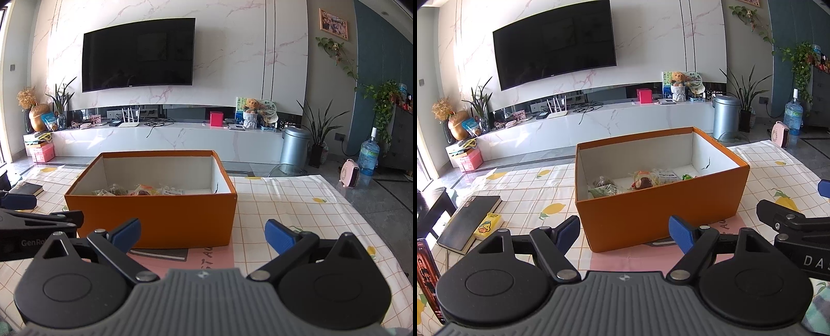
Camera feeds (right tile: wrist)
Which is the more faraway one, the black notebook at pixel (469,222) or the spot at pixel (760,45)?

The spot at pixel (760,45)

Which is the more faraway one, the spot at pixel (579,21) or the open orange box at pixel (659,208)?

The spot at pixel (579,21)

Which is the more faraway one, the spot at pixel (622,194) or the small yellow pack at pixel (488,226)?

The small yellow pack at pixel (488,226)

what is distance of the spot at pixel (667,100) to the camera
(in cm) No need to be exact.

173 centimeters

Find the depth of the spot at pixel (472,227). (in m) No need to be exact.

0.34 meters

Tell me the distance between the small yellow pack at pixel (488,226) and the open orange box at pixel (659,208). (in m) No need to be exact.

0.37 meters

